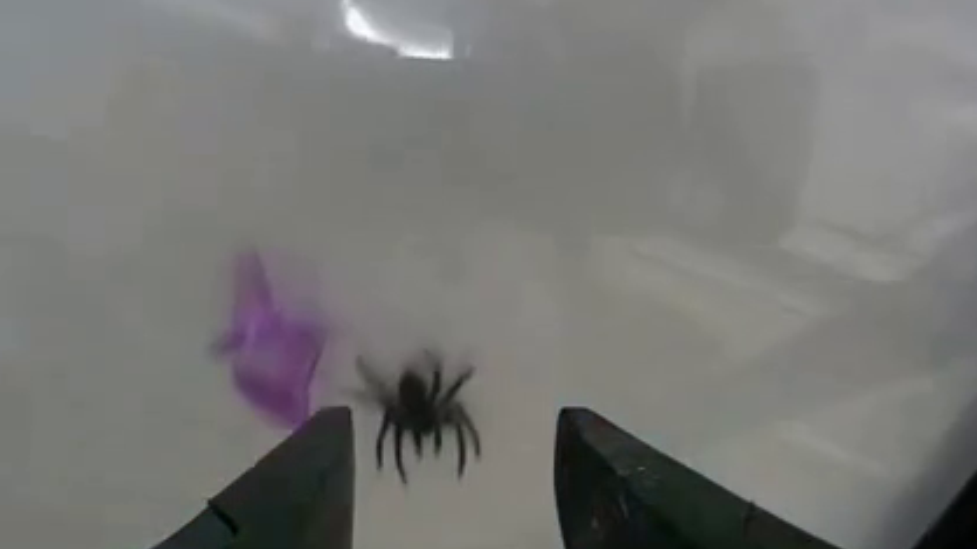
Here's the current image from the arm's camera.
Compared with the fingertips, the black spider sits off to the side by 0.5 centimetres left.
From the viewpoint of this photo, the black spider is 17.6 centimetres away.
